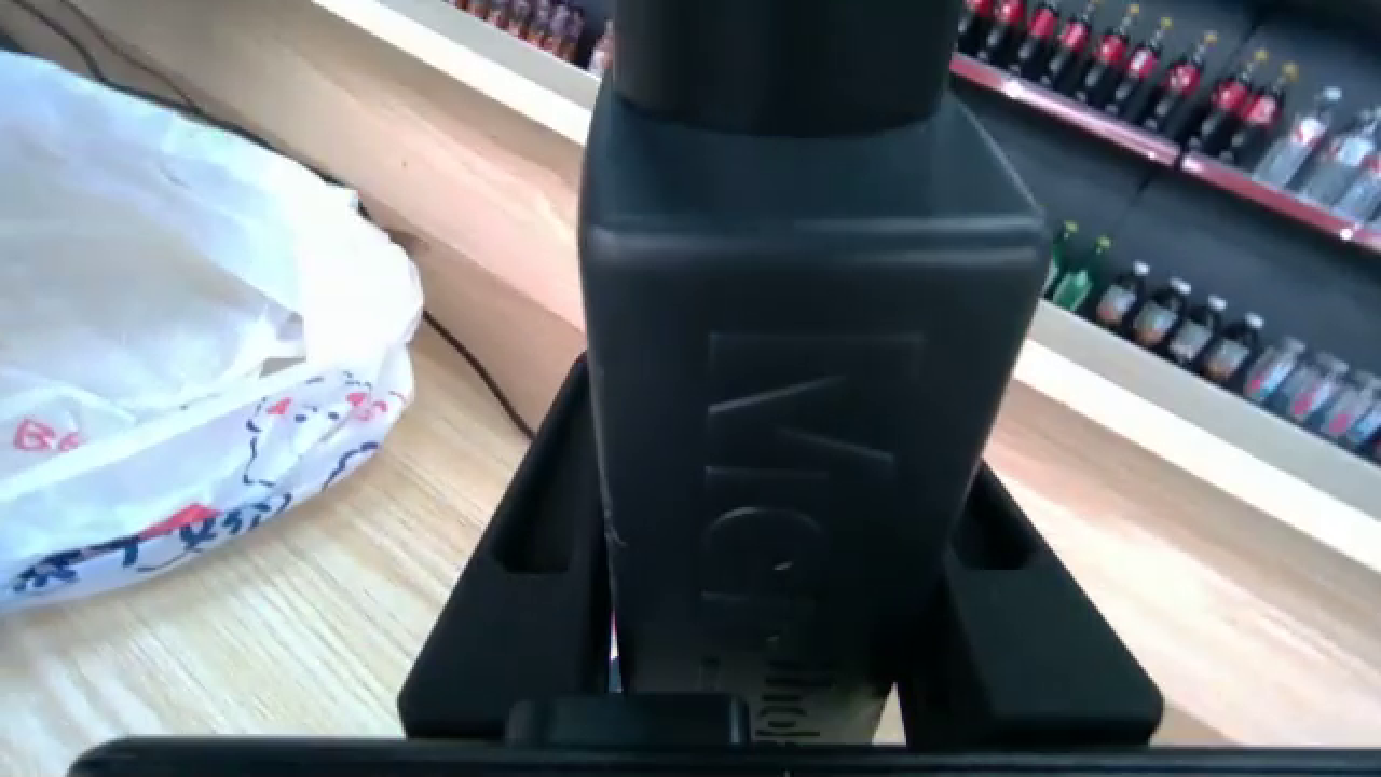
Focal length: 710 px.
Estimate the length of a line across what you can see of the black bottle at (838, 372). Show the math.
Real span ≈ 3.4 cm
Edge pixels: (590, 372), (1010, 372)
Span in the image = 1010 − 590 = 420 px
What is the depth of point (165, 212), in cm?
39.0
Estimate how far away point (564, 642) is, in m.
0.071
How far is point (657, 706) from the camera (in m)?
0.062
